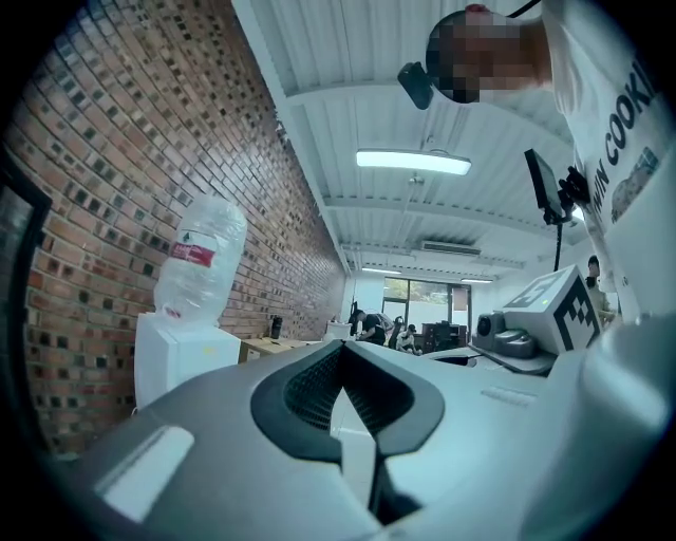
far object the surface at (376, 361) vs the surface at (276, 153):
surface at (276, 153)
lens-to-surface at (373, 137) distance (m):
1.53
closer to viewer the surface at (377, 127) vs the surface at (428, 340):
surface at (377, 127)
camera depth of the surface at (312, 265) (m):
2.29
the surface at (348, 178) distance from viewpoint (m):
2.19
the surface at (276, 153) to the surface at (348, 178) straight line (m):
1.30
